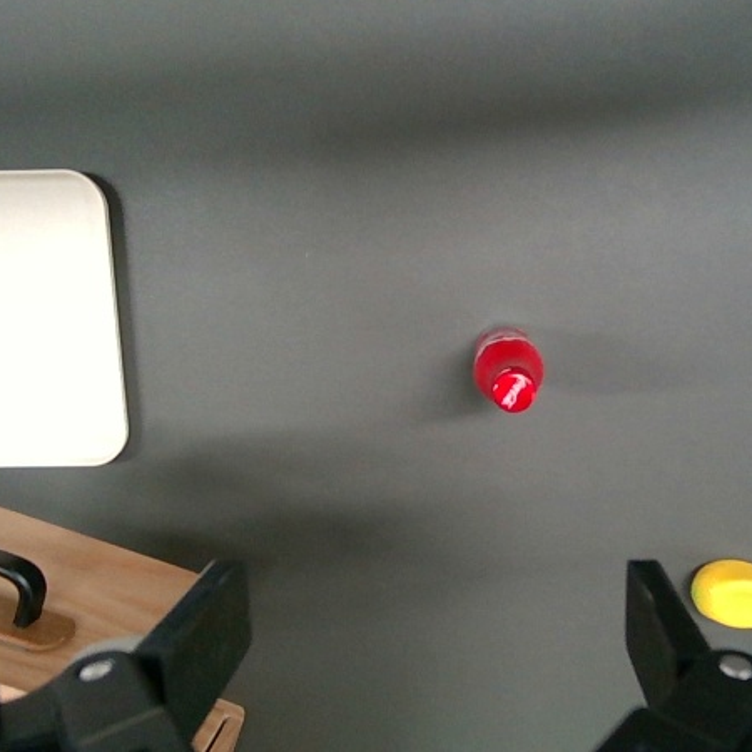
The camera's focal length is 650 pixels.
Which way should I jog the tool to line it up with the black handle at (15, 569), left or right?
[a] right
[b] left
[b] left
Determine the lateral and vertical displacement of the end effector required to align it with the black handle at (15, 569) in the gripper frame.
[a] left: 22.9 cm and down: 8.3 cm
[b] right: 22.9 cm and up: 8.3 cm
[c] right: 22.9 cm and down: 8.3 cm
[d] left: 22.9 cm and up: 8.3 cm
[a] left: 22.9 cm and down: 8.3 cm
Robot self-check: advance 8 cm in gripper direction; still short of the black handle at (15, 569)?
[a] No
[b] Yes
[b] Yes
